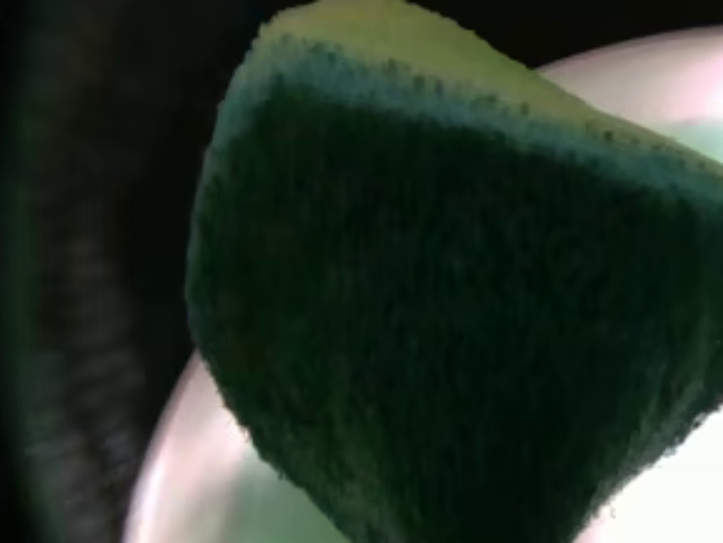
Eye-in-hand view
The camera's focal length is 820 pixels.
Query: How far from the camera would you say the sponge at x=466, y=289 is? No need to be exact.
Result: Roughly 3 inches
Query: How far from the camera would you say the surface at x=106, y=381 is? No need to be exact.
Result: Roughly 5 inches
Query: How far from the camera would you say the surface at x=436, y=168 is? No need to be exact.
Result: Roughly 3 inches
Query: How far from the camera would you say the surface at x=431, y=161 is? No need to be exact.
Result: Roughly 3 inches
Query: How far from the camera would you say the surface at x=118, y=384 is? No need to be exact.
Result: Roughly 5 inches
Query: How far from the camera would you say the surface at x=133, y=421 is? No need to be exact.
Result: Roughly 5 inches
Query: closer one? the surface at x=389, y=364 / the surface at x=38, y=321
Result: The surface at x=389, y=364
